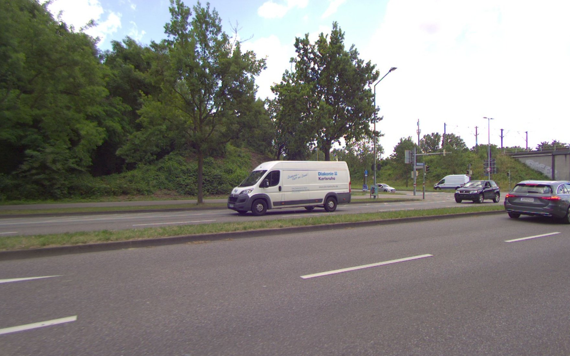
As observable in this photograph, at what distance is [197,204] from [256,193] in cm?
540

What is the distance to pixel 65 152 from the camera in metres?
21.5

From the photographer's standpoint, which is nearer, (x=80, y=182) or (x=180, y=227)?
(x=180, y=227)

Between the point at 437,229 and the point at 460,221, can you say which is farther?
the point at 460,221

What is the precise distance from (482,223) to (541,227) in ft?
5.00

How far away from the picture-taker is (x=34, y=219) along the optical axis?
11289mm

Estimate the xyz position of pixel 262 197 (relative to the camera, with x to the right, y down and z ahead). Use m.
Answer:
(-1.01, 0.82, 14.17)

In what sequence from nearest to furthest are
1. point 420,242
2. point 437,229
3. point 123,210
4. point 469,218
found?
point 420,242
point 437,229
point 469,218
point 123,210

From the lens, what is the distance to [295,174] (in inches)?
596

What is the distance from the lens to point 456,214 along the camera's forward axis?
40.2 feet

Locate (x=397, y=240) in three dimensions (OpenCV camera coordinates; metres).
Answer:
(2.59, 1.38, 7.34)

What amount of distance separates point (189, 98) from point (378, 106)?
510 inches

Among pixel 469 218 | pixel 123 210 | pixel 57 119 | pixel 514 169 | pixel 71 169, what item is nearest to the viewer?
pixel 469 218

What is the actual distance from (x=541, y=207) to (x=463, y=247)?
6.68 metres

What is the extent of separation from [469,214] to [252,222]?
8981 mm

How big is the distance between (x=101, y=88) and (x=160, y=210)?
6.38 metres

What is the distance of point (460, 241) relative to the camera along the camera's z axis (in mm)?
7173

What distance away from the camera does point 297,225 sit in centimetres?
841

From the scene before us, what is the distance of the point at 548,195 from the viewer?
36.1 feet

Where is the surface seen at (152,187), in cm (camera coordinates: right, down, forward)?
(-1002, 67, 2390)

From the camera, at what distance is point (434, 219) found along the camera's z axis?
1066 centimetres

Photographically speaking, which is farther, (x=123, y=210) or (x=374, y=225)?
(x=123, y=210)

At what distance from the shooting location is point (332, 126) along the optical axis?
23.6m
